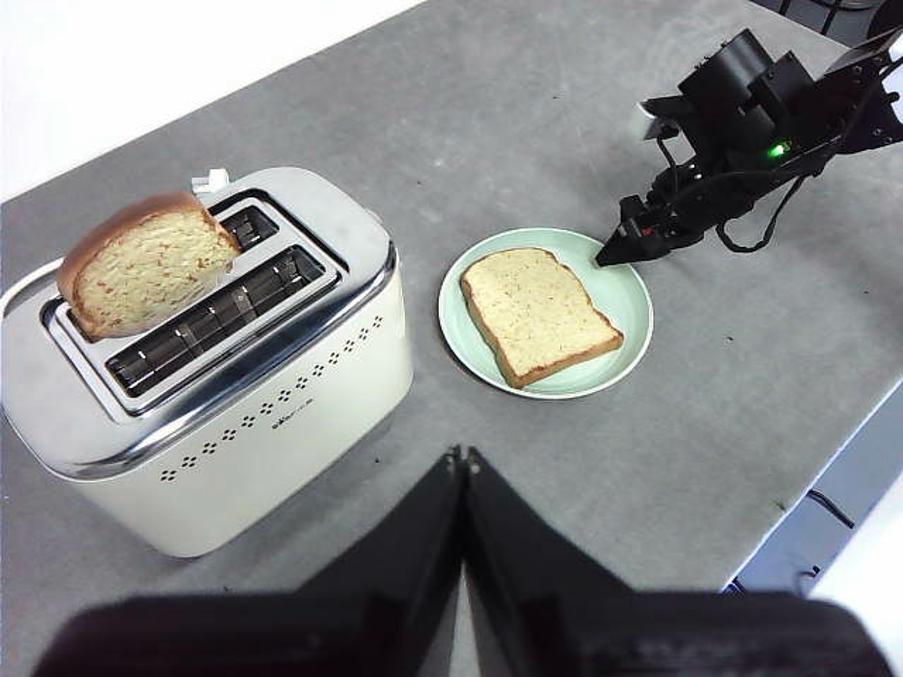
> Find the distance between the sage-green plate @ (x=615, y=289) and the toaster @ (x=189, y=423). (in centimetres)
That's roughly 42.8 cm.
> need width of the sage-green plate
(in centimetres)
I'd estimate 20.5 cm.
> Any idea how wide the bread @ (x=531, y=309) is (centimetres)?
Looks like 10.8 cm.
